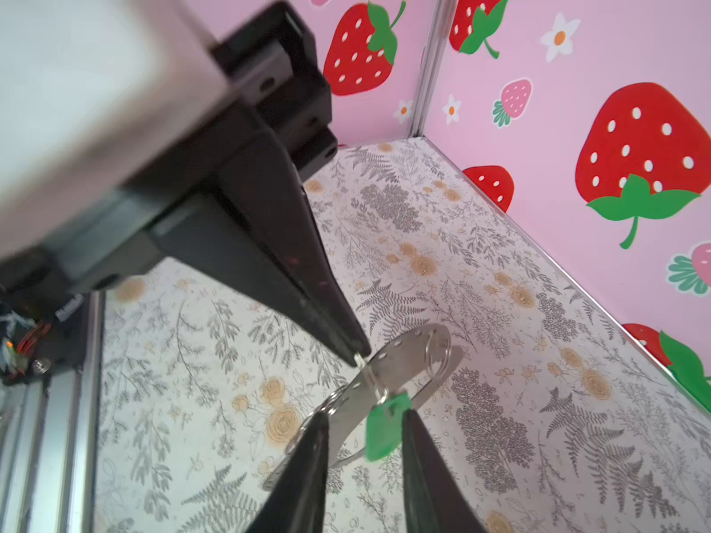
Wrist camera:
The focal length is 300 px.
Between point (477, 100) and point (355, 463), the one closer to the camera is point (355, 463).
Comparing how far point (412, 212) and point (61, 346) are from the camera, the farther is point (412, 212).
Of point (244, 180) and point (637, 326), the one with the larger depth is point (637, 326).
From the lens, point (562, 486) is about 33.7 cm away.
As the crow flies, point (244, 180) to point (562, 486) is 44.9 cm.
Taking depth into account, point (61, 346) and point (637, 326) are 83.1 cm apart.
